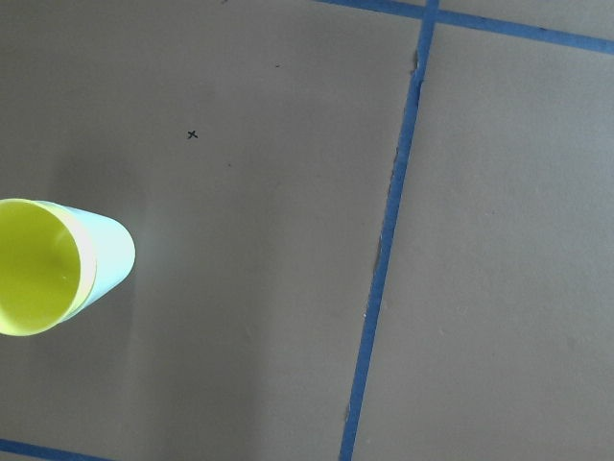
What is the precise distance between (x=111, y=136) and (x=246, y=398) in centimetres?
23.3

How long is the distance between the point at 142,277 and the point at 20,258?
0.084 metres

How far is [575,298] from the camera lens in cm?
35.1

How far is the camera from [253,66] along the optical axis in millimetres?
346

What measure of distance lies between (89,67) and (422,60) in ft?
0.854

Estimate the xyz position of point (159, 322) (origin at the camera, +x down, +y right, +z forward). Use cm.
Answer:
(7.4, -11.8, 35.4)

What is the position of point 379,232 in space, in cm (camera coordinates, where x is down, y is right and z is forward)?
(0.3, 5.6, 35.0)

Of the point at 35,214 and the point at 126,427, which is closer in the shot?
the point at 35,214

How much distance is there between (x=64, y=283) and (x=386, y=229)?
24.9 cm

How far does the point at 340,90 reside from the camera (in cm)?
34.7

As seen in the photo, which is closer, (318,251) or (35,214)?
(35,214)

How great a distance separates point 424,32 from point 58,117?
295 mm

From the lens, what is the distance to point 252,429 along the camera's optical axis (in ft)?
1.168

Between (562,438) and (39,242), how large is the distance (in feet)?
1.412

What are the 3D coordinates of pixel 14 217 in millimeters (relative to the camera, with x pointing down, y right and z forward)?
(-7, -183, 275)

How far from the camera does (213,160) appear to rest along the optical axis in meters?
0.349

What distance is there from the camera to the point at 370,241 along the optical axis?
1.150ft

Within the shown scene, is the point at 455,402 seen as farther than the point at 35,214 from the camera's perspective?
Yes

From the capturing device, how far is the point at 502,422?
0.355m

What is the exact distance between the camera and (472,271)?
351mm

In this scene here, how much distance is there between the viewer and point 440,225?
1.147 ft
